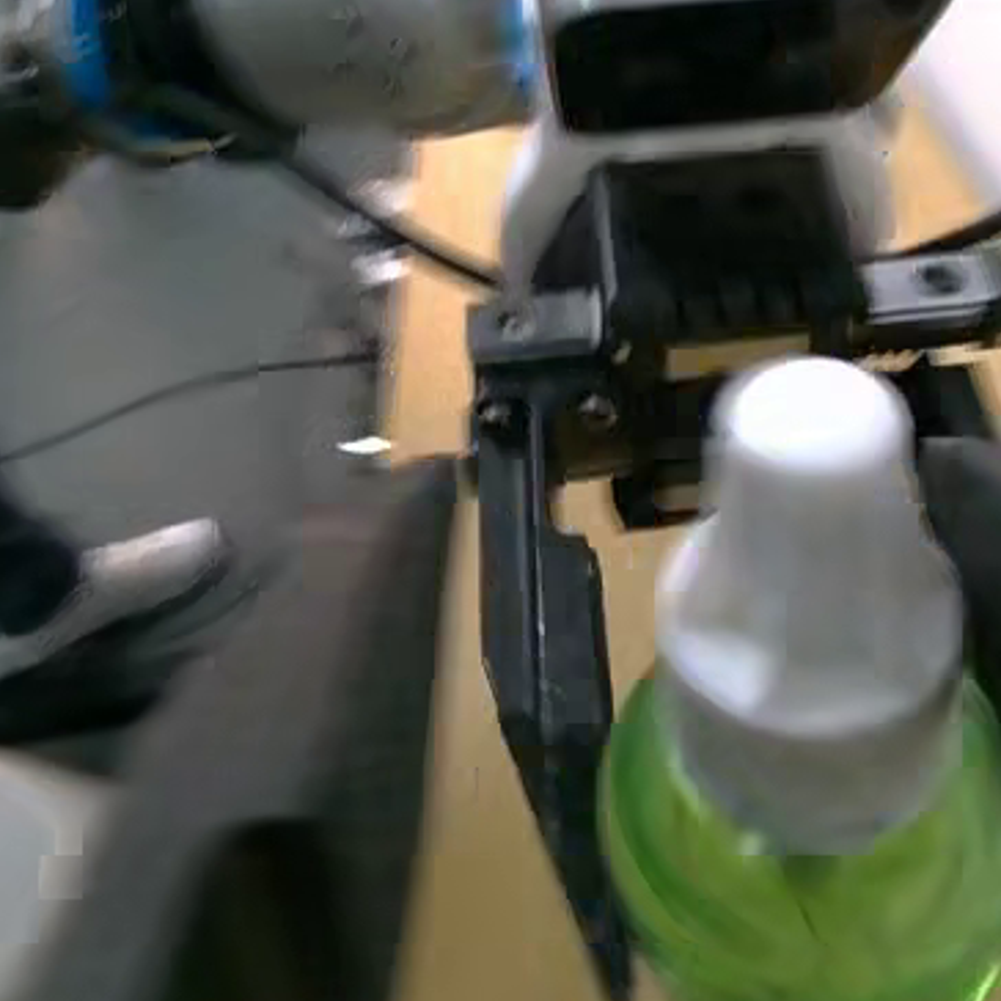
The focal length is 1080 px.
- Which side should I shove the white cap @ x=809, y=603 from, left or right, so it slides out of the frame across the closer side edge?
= left
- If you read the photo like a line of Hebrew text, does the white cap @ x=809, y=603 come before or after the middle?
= before
